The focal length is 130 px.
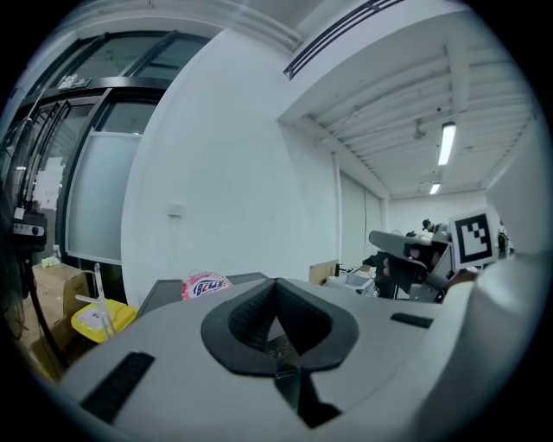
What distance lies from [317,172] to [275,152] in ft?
2.19

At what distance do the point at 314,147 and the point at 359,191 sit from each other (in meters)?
1.86

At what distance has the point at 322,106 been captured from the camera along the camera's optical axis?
1.28 m

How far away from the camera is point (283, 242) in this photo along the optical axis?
1.26 m

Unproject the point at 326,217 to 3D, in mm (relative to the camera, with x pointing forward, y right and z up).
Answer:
(1669, 673, 7)

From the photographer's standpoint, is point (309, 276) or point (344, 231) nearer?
point (309, 276)

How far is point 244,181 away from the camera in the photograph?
1067mm

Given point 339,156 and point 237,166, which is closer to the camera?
point 237,166

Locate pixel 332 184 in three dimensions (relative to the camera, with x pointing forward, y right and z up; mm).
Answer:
(1810, 838, 496)

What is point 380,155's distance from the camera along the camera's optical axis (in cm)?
203.2

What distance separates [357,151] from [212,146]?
2.44m

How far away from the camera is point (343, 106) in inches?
47.55

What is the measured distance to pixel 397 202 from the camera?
3.73m

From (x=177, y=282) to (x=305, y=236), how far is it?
1.23 m

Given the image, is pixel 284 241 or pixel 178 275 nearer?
pixel 178 275

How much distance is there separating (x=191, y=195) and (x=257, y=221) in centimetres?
56.6

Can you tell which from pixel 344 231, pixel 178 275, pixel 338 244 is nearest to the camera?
pixel 178 275

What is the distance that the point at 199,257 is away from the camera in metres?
0.84

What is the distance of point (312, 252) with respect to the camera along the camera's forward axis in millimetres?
1483

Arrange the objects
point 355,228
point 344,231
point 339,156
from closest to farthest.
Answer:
1. point 339,156
2. point 344,231
3. point 355,228

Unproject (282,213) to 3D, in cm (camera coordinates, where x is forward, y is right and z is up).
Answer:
(127.1, 7.2, 3.9)

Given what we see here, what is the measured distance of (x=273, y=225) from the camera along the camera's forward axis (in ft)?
3.95

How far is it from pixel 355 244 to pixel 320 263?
58.90 inches
